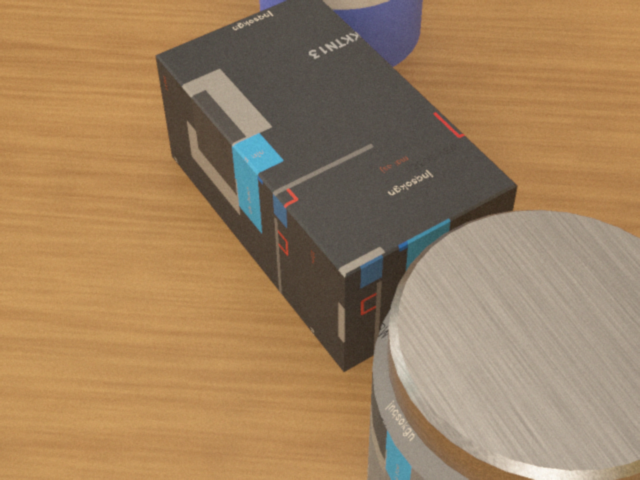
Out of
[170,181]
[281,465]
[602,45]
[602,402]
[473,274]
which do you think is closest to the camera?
[602,402]

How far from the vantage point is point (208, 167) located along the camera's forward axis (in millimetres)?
432

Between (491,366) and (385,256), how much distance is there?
11.0cm

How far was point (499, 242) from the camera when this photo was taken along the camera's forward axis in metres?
0.28

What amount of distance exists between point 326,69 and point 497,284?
0.563 ft

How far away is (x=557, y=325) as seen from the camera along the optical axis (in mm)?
264

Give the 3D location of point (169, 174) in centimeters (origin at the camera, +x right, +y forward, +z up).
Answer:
(-6.4, 46.5, 2.8)

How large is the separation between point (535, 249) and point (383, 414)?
0.186ft

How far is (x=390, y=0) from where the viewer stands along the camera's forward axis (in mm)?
475

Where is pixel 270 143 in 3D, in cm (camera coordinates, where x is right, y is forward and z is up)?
(-1.8, 39.5, 3.5)

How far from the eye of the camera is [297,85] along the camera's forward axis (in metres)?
0.41

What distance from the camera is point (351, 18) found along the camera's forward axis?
0.47 meters

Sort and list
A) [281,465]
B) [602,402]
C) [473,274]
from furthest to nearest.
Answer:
[281,465] → [473,274] → [602,402]

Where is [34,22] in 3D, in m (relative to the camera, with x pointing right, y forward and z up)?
(-0.137, 0.530, 0.105)

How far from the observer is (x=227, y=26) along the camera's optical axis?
0.44 meters

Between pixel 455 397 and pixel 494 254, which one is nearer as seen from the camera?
pixel 455 397

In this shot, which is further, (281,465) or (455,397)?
(281,465)

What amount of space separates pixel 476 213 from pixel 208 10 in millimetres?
216

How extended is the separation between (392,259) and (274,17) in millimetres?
128

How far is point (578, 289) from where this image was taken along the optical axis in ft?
0.89

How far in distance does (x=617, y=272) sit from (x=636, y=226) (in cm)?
17.9

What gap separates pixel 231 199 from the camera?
42.5 centimetres

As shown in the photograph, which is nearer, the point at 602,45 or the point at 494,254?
the point at 494,254
